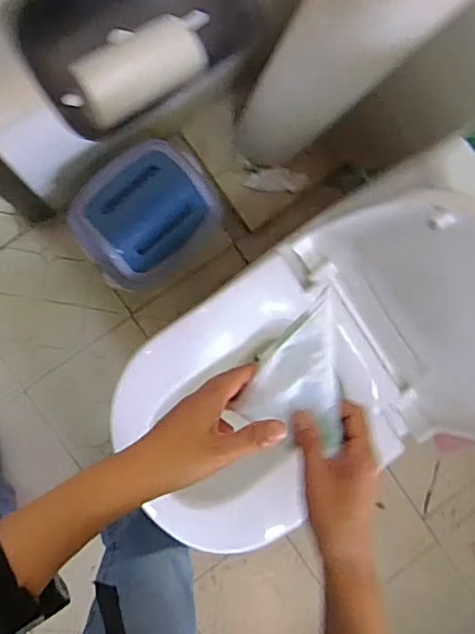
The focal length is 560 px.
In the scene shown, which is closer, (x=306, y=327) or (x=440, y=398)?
(x=306, y=327)

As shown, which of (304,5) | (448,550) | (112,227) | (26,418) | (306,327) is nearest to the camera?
(306,327)

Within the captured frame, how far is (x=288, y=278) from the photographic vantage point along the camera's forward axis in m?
0.943

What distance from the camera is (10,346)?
1312 mm

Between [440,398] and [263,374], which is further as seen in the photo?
[440,398]

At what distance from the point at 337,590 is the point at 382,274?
566mm

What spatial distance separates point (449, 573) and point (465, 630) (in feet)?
0.593

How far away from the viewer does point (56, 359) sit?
52.15 inches

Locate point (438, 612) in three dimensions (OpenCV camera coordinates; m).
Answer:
(0.530, 0.782, 1.572)

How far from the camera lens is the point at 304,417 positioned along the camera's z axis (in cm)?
48.1

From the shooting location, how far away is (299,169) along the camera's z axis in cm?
132.2

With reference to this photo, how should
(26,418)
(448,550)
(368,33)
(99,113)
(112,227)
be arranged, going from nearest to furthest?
1. (99,113)
2. (368,33)
3. (112,227)
4. (26,418)
5. (448,550)

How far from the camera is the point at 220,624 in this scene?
4.625 feet

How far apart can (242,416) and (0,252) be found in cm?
102.7

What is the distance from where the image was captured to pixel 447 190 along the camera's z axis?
0.674 meters

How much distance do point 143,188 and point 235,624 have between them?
1.073 metres

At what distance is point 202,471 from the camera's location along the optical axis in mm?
425

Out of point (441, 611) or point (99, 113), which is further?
point (441, 611)

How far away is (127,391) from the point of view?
92.1cm

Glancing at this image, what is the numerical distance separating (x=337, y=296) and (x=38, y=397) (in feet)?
2.498

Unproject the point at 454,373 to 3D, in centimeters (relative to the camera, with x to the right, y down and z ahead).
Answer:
(35.2, 9.0, 94.7)

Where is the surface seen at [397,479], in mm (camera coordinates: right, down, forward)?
(412, 421, 1515)

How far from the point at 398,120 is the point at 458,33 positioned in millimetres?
193
